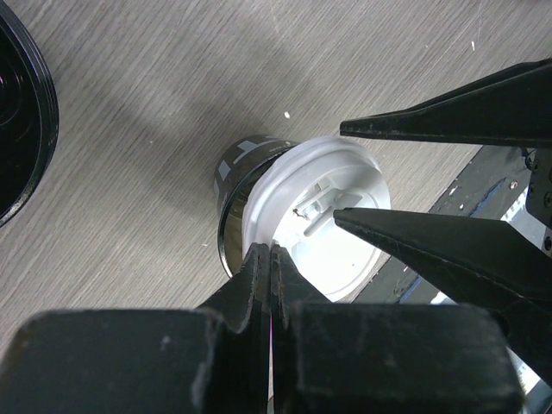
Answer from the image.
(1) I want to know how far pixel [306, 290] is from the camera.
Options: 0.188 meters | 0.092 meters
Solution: 0.092 meters
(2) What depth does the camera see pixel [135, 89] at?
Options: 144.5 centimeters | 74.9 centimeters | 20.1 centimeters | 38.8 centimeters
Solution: 20.1 centimeters
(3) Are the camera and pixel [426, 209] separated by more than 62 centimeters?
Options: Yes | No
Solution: No
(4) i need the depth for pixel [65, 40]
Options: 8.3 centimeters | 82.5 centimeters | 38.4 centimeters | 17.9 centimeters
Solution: 17.9 centimeters
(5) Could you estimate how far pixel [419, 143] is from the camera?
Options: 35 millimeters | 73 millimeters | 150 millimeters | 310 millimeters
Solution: 310 millimeters
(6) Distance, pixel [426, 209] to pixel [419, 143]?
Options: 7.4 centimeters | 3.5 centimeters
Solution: 7.4 centimeters
